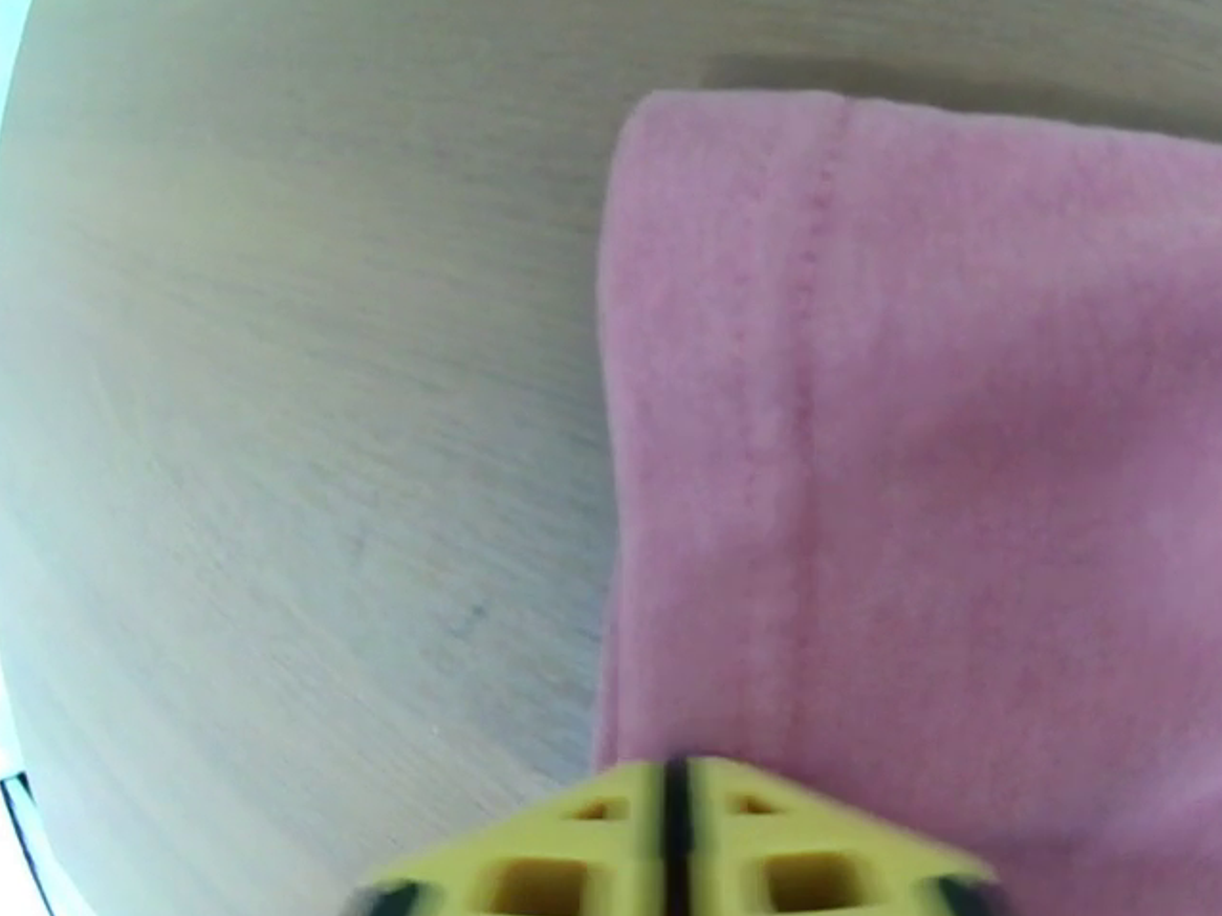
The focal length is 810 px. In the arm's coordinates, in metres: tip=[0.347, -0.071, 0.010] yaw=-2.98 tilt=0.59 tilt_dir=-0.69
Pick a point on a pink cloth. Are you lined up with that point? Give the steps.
Pink cloth: at (1050, 458)
Going straight down, the gripper lands at: (722, 762)
Gap right in the image ≈ 0.036 m
Gap up in the image ≈ 0.042 m
Image right, in the arm's axes = (cos(yaw), sin(yaw)) = (cos(-2.98), sin(-2.98)) = (-0.987, -0.161)
Image up, in the arm's axes = (-sin(yaw), cos(yaw)) = (0.161, -0.987)
Move = gap right * image right + gap up * image up = 0.036 * (-0.987, -0.161) + 0.042 * (0.161, -0.987) = (-0.029, -0.047) m
New position = tip + move = (0.347, -0.071) + (-0.029, -0.047) = (0.318, -0.118) m
Length of the move = sqrt((-0.029)^2 + (-0.047)^2) = 0.055 m
Lined up (within 0.02 m)? 0.055 >= 0.02, so no
